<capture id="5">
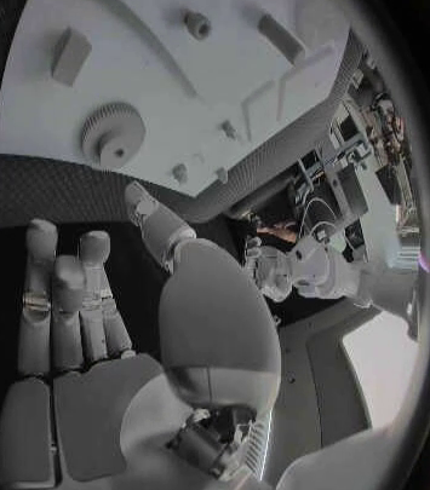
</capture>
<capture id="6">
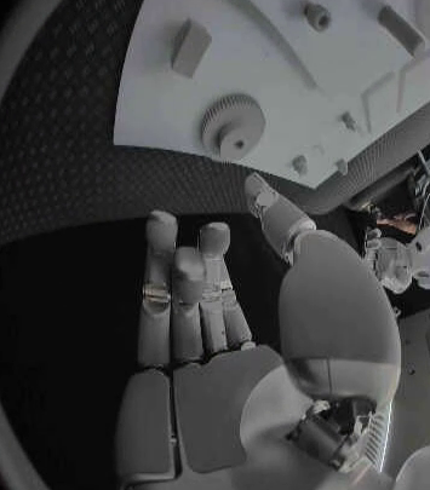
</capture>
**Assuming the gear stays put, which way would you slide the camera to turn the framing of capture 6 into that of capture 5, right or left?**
Right

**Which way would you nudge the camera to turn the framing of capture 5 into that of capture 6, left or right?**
Left

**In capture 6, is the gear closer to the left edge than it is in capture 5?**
No

